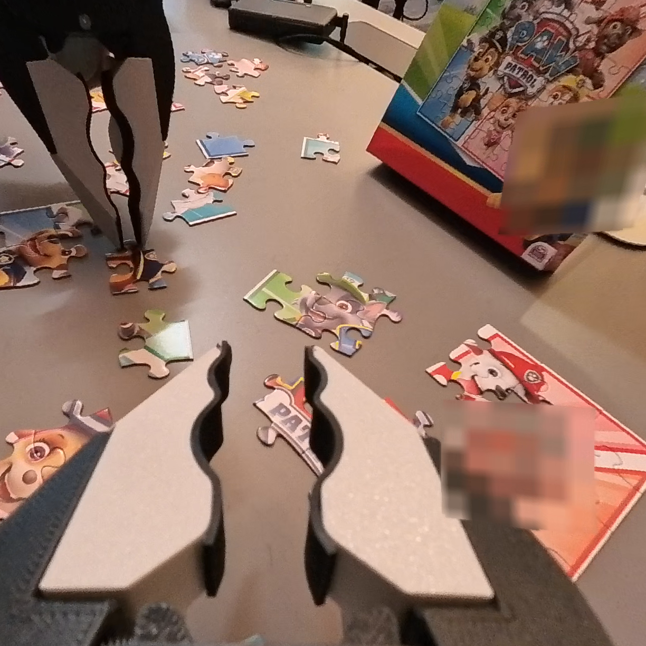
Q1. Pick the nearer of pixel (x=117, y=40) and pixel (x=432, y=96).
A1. Going with pixel (x=117, y=40).

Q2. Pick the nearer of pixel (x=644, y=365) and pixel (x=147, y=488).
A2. Going with pixel (x=147, y=488).

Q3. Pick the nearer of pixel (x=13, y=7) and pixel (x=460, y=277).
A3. Going with pixel (x=13, y=7).

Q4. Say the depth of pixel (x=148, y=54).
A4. It's roughly 24.8 cm from the lens.

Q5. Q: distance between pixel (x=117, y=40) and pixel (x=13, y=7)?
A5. Close to 4.9 cm.

